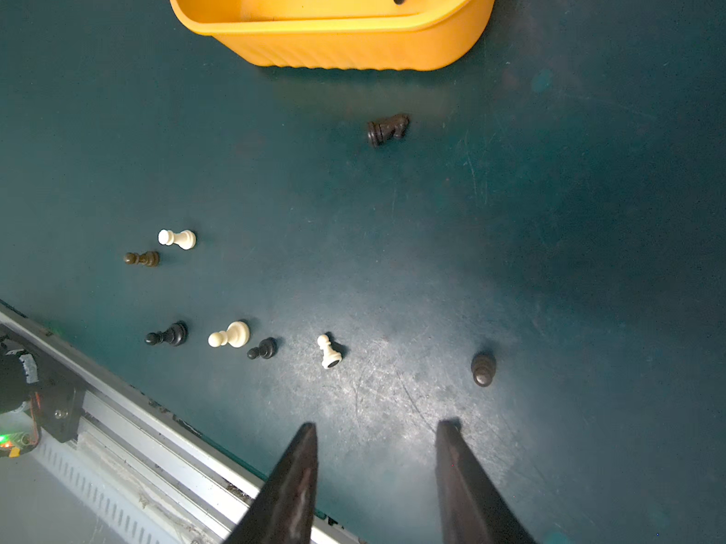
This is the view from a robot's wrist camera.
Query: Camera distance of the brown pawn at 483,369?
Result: 194mm
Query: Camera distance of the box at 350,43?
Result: 204mm
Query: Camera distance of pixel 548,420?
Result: 202mm
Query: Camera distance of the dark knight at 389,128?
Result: 235mm
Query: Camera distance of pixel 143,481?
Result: 324mm
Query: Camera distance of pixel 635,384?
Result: 186mm
